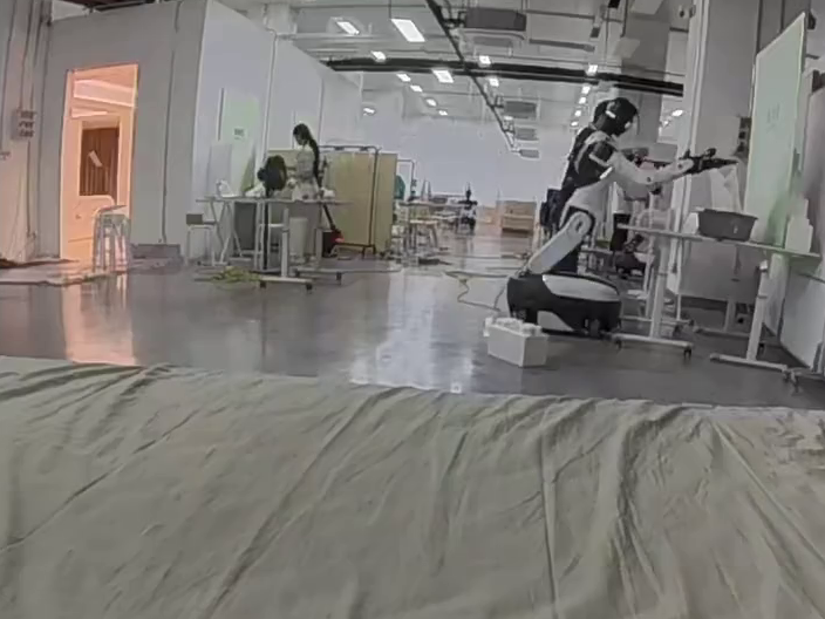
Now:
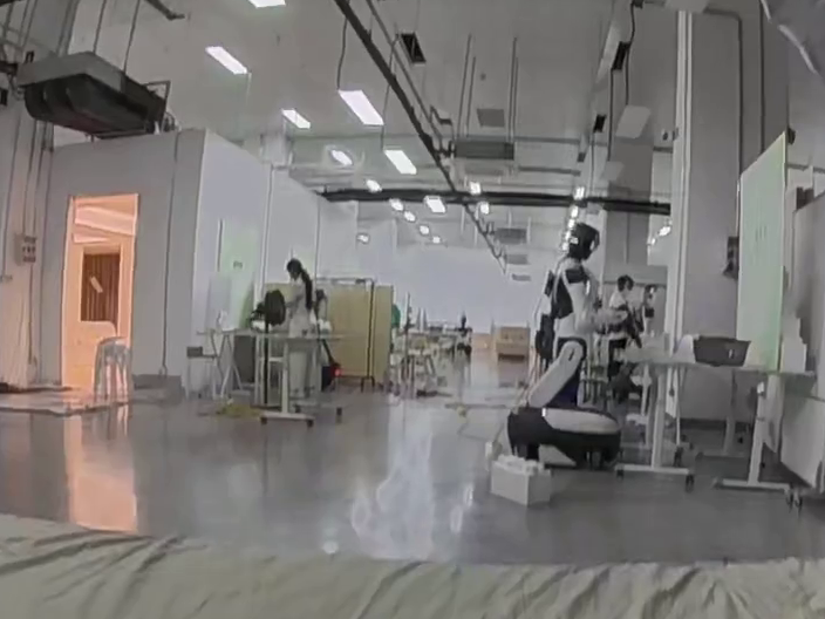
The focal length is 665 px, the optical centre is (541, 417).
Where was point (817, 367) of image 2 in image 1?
[821, 250]
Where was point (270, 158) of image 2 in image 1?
[273, 27]
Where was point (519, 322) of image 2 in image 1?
[525, 197]
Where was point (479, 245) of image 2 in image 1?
[487, 119]
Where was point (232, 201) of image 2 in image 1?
[234, 69]
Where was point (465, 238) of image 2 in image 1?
[473, 111]
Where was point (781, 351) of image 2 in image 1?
[786, 230]
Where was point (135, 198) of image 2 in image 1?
[134, 70]
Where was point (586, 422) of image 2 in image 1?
[587, 289]
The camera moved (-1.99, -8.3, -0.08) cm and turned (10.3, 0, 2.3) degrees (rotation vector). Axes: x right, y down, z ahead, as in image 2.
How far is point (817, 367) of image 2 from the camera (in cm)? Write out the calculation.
Same point in image 1: (821, 250)
Lens distortion: too large to triangulate
Depth by eye ≈ 367.5 cm
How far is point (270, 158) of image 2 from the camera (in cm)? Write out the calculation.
Same point in image 1: (273, 27)
Lens distortion: too large to triangulate
Depth by eye ≈ 743.5 cm
